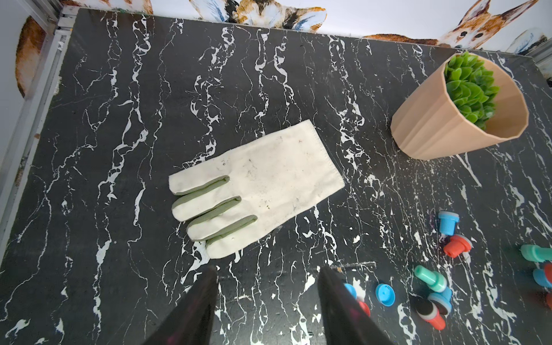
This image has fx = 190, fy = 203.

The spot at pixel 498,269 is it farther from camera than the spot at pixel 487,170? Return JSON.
{"estimate": false}
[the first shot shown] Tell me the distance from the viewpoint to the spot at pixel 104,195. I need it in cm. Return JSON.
{"estimate_cm": 27.1}
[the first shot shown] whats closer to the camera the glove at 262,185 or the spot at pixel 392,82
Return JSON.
{"estimate": "glove at 262,185"}
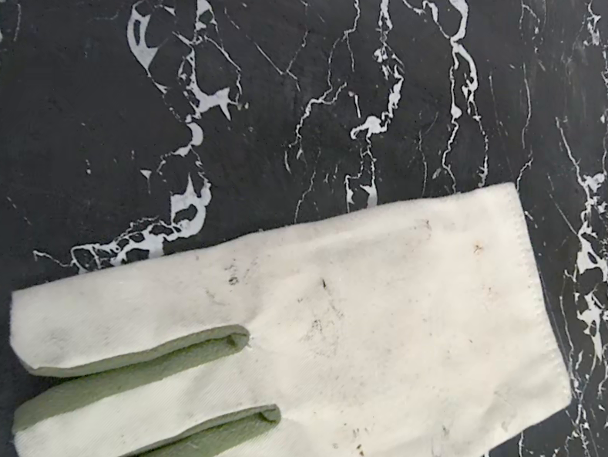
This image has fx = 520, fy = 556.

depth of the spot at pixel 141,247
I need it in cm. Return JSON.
{"estimate_cm": 23.5}
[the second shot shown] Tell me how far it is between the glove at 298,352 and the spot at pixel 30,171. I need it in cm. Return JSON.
{"estimate_cm": 12.8}
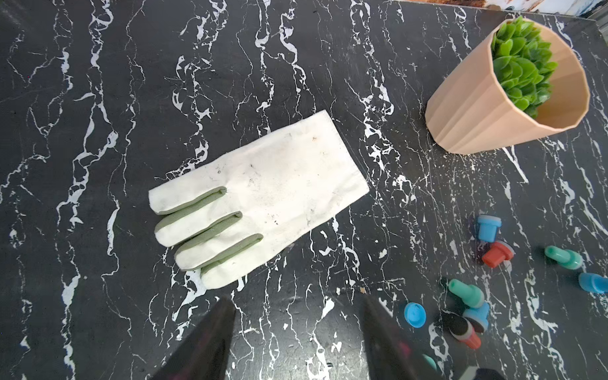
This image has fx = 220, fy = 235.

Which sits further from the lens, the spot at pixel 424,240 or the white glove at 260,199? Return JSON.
{"estimate": "spot at pixel 424,240"}
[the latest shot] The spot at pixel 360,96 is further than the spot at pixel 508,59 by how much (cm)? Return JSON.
{"estimate_cm": 10.5}
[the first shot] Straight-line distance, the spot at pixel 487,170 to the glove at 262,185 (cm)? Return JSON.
{"estimate_cm": 46.2}
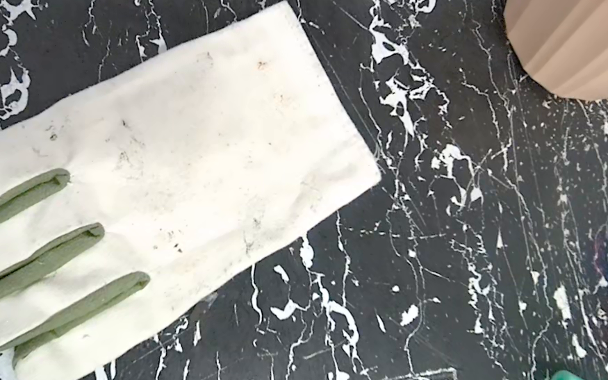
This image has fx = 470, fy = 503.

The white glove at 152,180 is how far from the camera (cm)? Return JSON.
{"estimate_cm": 25.9}
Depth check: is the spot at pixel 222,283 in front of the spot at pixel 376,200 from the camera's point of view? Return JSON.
{"estimate": true}
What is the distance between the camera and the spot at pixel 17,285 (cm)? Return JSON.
{"estimate_cm": 22.4}
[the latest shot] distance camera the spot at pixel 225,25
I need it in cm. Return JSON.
{"estimate_cm": 29.9}
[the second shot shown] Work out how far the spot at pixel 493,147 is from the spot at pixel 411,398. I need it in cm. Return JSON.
{"estimate_cm": 15.1}
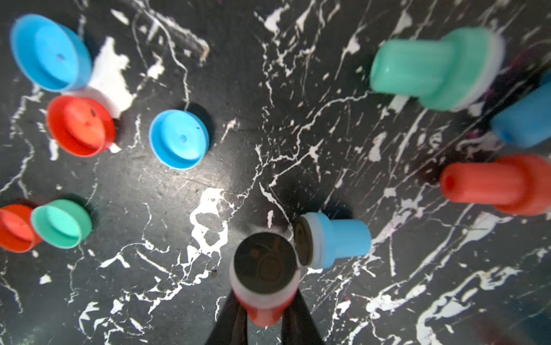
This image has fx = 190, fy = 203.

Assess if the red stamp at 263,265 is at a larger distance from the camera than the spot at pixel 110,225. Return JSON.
{"estimate": false}
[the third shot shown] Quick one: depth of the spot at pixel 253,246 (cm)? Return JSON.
{"estimate_cm": 26.6}
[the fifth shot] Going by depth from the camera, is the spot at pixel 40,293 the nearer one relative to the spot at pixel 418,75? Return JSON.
{"estimate": false}
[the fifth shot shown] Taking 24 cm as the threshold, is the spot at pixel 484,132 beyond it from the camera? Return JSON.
{"estimate": false}
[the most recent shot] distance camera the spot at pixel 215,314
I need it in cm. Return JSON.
{"estimate_cm": 13.8}
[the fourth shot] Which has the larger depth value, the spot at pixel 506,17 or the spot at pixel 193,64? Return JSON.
{"estimate": "spot at pixel 506,17"}
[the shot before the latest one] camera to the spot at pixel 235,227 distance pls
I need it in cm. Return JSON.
{"estimate_cm": 27.4}
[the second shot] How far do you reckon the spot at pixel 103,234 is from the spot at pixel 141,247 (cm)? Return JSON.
{"estimate_cm": 1.5}
